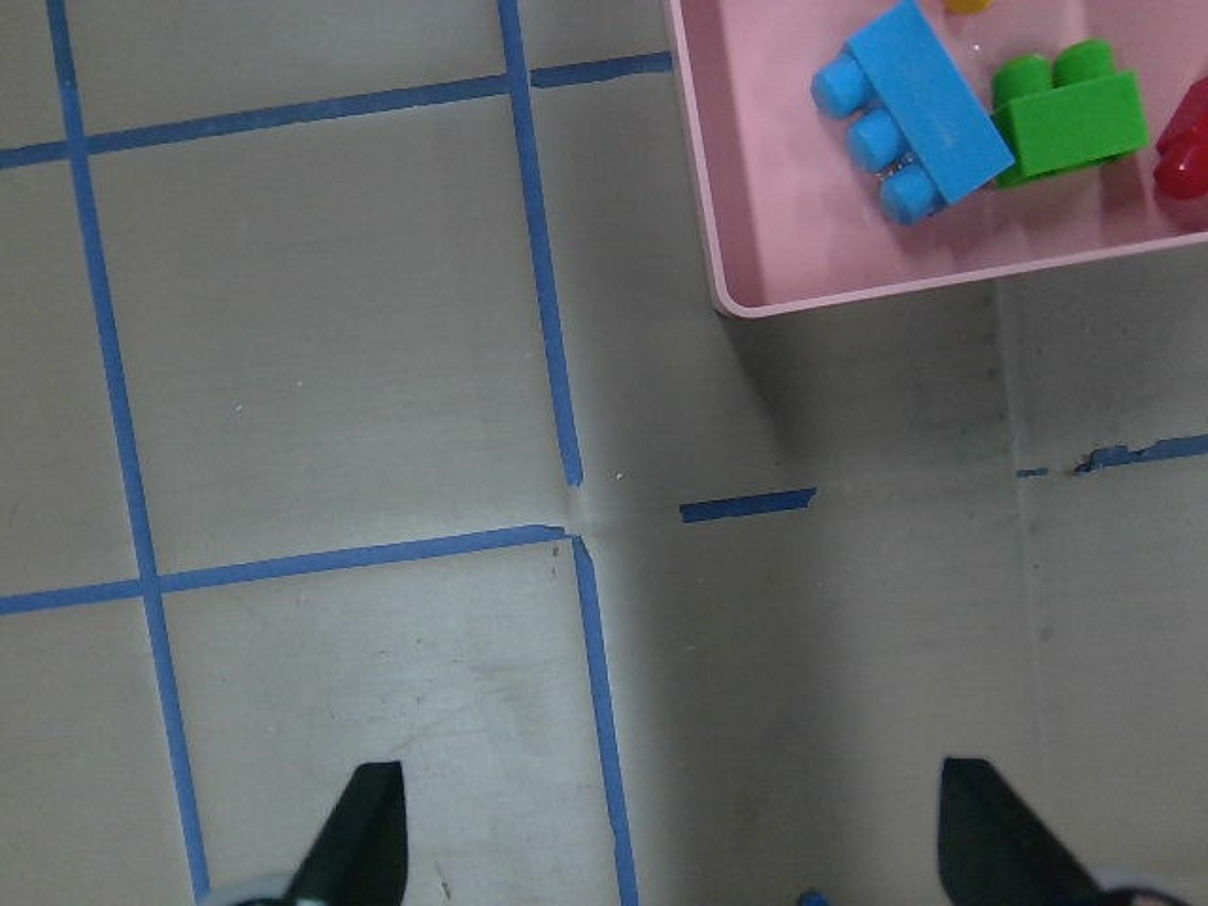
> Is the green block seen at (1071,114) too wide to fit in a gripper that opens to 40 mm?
Yes
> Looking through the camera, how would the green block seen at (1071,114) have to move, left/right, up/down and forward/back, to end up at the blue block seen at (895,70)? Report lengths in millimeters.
Left 87 mm / up 20 mm / back 1 mm
